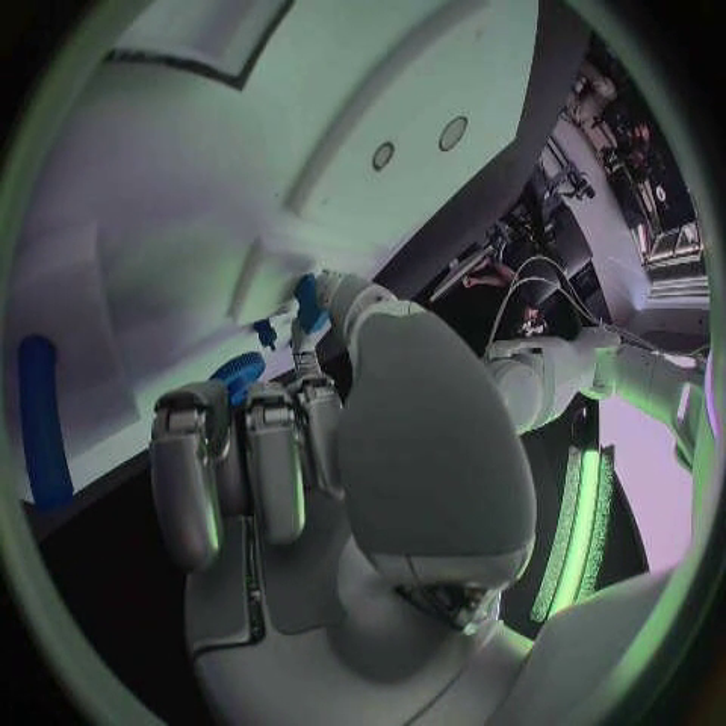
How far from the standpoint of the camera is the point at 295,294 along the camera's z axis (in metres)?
0.130

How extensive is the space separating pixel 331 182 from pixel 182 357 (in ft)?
0.387

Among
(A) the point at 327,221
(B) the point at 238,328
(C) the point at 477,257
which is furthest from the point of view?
(C) the point at 477,257

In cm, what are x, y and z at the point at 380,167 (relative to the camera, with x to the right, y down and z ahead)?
(1.1, -7.6, 8.1)

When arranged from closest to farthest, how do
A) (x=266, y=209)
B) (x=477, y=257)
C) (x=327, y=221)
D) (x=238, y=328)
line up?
(x=266, y=209) < (x=327, y=221) < (x=238, y=328) < (x=477, y=257)

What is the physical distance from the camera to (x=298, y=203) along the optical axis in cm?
7.6

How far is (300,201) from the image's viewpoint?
7.5cm

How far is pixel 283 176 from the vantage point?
0.062 meters

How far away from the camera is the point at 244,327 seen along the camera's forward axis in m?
0.133

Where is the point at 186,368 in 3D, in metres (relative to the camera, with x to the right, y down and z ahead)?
(-0.118, 0.003, 0.112)

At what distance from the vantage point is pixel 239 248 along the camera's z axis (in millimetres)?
76

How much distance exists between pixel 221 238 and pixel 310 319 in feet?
0.212

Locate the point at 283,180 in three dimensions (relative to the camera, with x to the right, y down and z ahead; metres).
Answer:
(-0.029, -0.057, 0.064)

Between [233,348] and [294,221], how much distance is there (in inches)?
3.99

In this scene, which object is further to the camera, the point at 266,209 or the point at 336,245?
the point at 336,245

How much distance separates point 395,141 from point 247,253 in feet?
0.260

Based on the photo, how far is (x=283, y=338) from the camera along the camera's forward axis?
0.201 meters

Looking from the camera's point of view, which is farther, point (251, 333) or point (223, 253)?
point (251, 333)

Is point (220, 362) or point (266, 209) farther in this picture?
point (220, 362)

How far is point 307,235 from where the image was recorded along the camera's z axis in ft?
0.319

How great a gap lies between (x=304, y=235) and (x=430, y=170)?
0.288 feet

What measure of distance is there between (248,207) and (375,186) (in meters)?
0.065

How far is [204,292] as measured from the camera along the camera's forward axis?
0.256 ft
